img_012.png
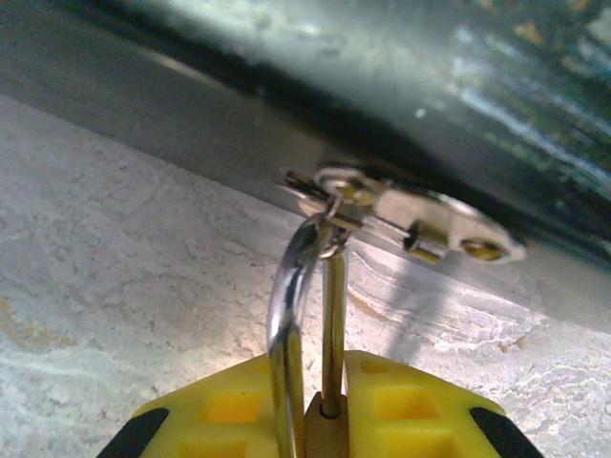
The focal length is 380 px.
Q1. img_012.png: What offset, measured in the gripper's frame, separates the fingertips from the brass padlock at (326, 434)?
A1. 0.002 m right, then 0.000 m down, then 0.017 m back.

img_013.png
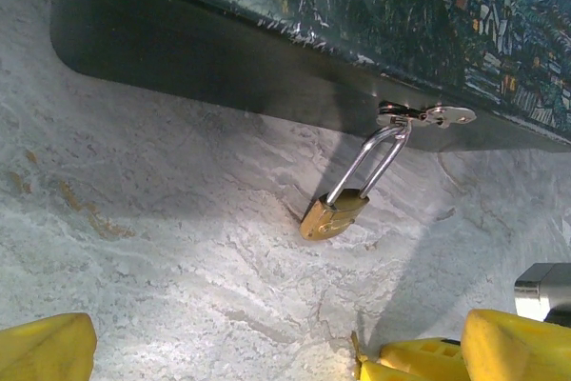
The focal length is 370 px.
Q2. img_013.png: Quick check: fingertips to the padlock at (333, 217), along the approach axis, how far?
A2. 0.087 m.

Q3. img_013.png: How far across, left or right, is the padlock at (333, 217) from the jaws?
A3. 0.027 m right.

